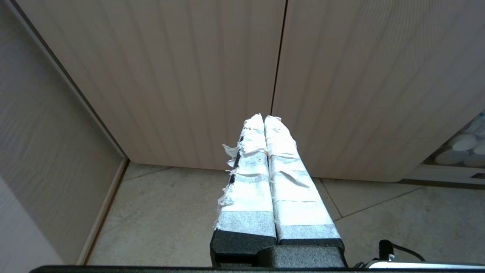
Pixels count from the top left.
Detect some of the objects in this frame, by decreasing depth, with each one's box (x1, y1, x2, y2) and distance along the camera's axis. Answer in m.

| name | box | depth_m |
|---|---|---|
| white cylindrical container | [434, 147, 469, 165] | 0.743 |
| white cylindrical container | [448, 134, 477, 151] | 0.685 |
| wooden cabinet | [17, 0, 485, 182] | 0.477 |

